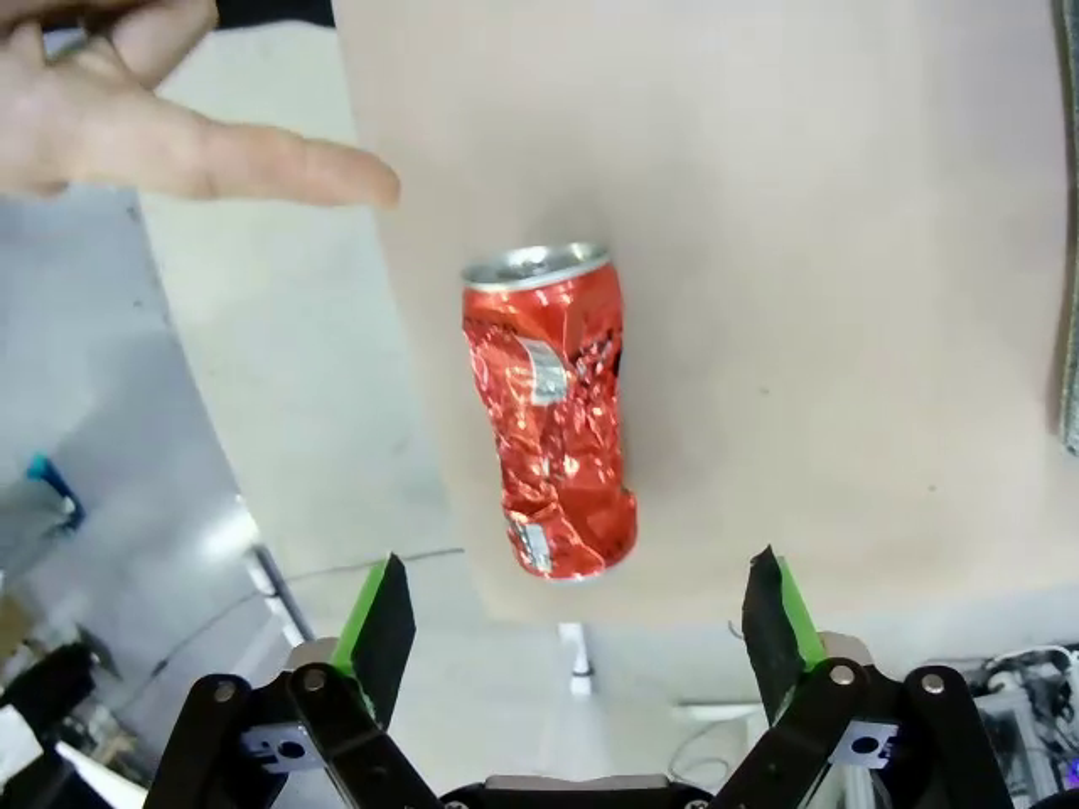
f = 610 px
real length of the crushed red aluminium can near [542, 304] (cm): 12.5
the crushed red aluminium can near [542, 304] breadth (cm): 4.7
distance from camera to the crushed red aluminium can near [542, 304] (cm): 18.4
